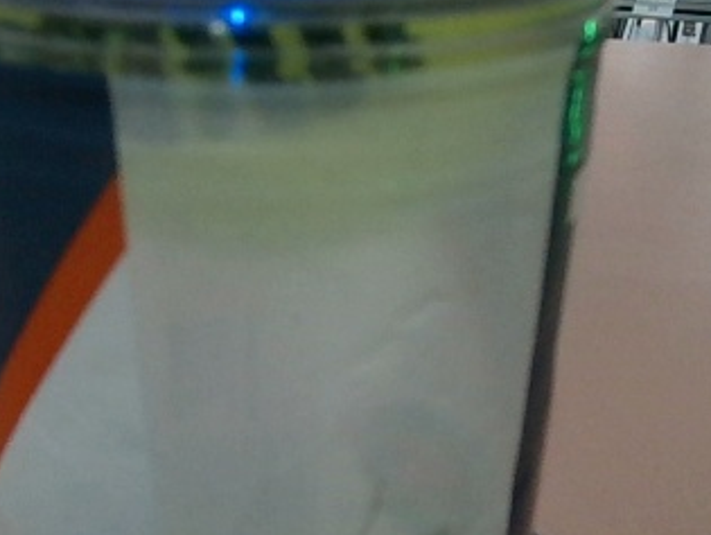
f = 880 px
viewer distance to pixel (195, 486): 3 inches
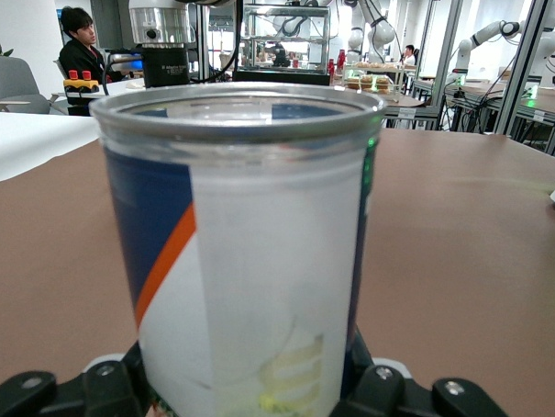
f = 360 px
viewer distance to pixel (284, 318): 3 inches
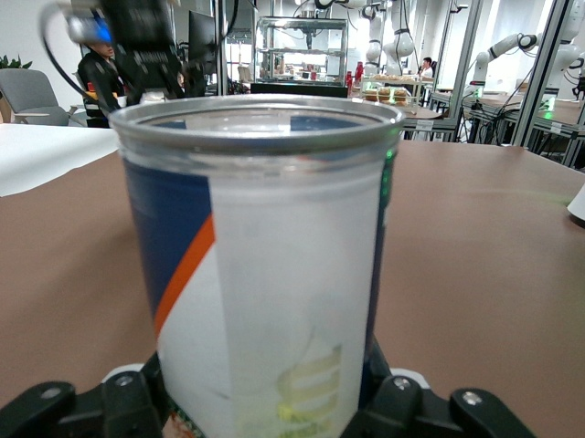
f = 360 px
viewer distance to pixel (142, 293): 14 inches
